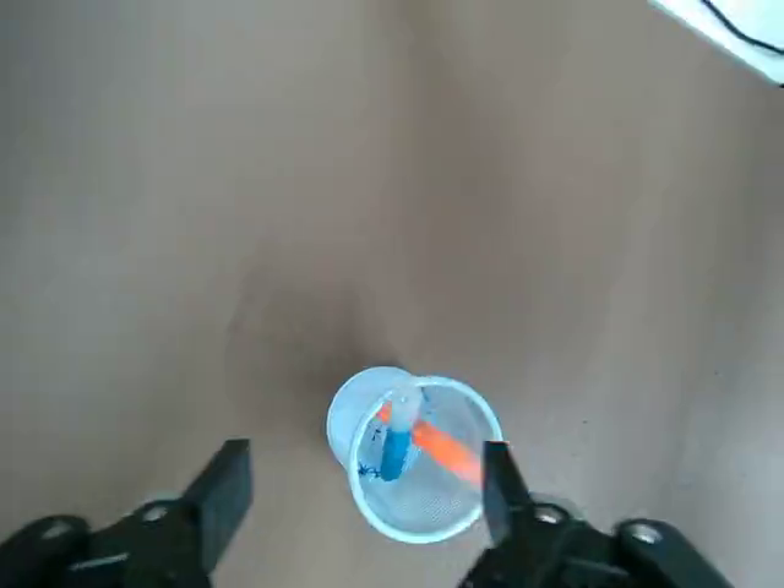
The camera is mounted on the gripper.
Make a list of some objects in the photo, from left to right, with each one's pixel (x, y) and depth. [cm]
blue marker: [406, 402]; 29.2 cm
light blue cup: [428, 502]; 28.7 cm
orange marker: [445, 450]; 29.5 cm

